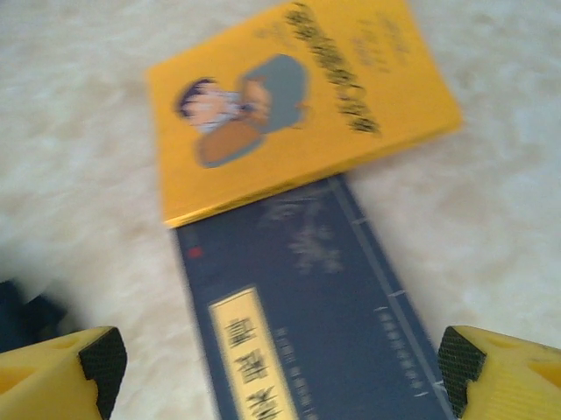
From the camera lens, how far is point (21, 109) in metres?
0.348

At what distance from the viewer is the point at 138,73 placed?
1.037ft

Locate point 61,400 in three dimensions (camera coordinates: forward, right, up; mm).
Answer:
(69, -44, -38)

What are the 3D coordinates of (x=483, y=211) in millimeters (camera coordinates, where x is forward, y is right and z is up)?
(217, 129, 2)

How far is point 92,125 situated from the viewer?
0.318m

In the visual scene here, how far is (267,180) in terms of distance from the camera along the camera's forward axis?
0.232m

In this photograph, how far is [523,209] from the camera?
8.33 inches

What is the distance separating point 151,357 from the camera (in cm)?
25.6

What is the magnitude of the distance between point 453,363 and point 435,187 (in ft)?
0.531

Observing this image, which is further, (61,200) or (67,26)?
(67,26)

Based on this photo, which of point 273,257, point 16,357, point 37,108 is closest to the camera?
point 16,357

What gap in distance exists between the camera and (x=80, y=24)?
350 mm

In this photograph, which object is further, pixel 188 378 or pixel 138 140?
pixel 138 140

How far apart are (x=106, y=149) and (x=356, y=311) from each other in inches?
10.04

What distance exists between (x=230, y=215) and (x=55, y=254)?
0.568 ft

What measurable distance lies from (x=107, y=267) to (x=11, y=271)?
4.10 inches

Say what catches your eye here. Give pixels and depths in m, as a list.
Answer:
- navy book [307,324]: 0.206 m
- yellow book [298,114]: 0.242 m

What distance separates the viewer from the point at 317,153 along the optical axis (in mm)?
228
